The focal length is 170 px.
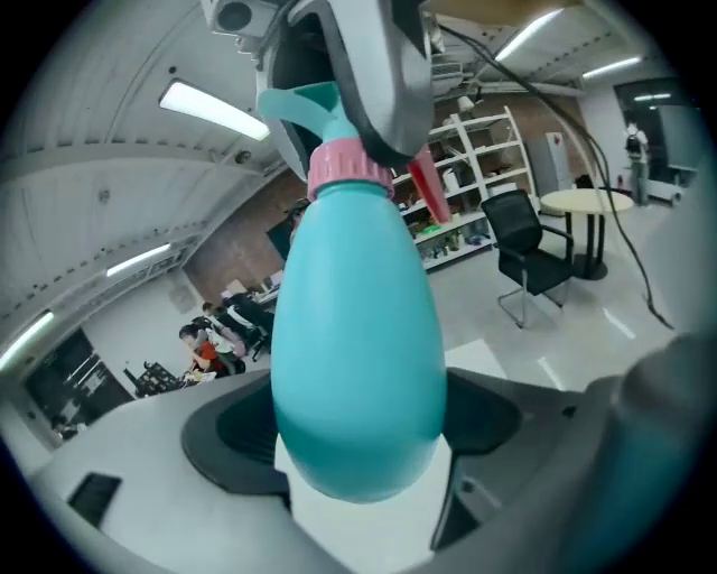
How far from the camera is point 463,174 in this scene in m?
1.96

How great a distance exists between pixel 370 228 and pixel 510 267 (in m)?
1.59

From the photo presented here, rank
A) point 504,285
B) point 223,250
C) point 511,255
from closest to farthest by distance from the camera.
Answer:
1. point 511,255
2. point 504,285
3. point 223,250

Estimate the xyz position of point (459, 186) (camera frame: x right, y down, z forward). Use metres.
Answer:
(1.466, -1.444, 1.994)

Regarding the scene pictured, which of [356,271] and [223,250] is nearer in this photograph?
[356,271]

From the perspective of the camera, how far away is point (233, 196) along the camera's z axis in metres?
2.63

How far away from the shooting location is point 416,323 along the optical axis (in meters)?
0.06

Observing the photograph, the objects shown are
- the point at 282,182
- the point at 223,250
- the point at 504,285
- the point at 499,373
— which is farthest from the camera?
the point at 223,250

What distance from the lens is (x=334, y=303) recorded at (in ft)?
0.19

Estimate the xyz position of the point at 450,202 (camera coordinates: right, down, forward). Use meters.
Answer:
(1.511, -1.377, 2.364)

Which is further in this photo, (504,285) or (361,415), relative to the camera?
(504,285)

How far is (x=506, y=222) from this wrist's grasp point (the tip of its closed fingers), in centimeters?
165.0

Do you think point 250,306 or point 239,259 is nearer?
point 250,306

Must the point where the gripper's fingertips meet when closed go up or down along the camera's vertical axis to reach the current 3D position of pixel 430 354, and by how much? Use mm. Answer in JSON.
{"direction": "up", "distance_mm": 27}

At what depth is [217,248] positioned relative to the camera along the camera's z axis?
3194 millimetres

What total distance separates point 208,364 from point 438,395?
2105mm

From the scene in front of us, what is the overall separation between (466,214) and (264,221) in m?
3.54

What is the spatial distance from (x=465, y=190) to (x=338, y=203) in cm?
269.1

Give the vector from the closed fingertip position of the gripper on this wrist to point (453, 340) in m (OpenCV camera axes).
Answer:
(0.868, 0.427, 1.282)

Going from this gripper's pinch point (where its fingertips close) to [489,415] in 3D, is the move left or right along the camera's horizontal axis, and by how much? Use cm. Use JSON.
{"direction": "right", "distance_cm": 4.2}

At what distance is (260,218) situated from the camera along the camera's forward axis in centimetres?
286.6

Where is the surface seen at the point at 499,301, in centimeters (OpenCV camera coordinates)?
(146.5, 13.8, 145.0)

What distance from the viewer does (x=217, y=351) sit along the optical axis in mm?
1463

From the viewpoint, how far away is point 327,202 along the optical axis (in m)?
0.07

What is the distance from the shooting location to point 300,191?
262.5 centimetres

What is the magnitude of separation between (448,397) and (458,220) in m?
2.84

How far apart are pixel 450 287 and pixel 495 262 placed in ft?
2.60
